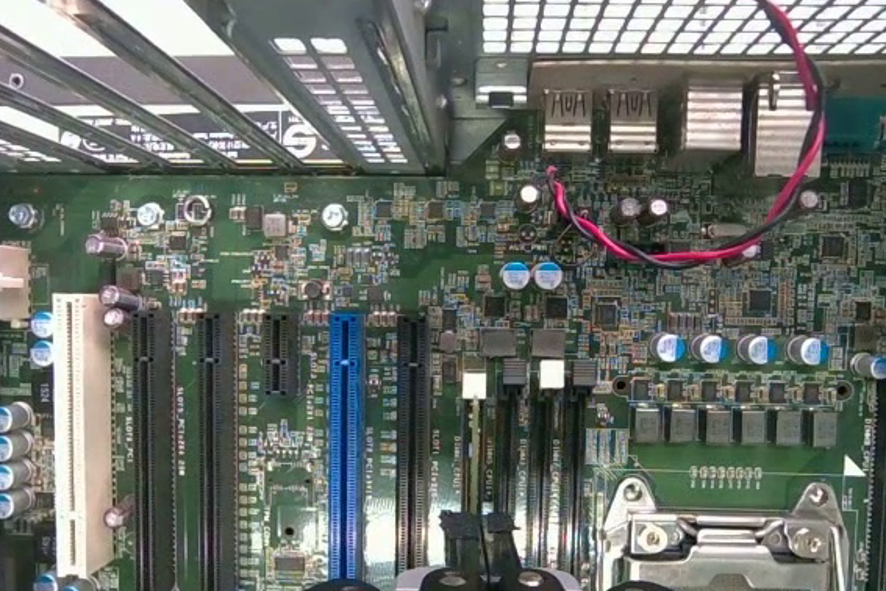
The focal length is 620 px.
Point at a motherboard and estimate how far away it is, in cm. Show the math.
Pixel: (286, 371)
Edges: (33, 412), (876, 386)
Size in pixels = sqrt((876 - 33)**2 + (412 - 386)**2) = 843 px
Physical size ~ 26.2 cm
Distance = focal length * physical size / size in pixels = 620 * 26.2 / 843 = 19.3 cm
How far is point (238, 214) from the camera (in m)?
0.190
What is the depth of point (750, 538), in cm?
18.3
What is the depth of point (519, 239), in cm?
18.7
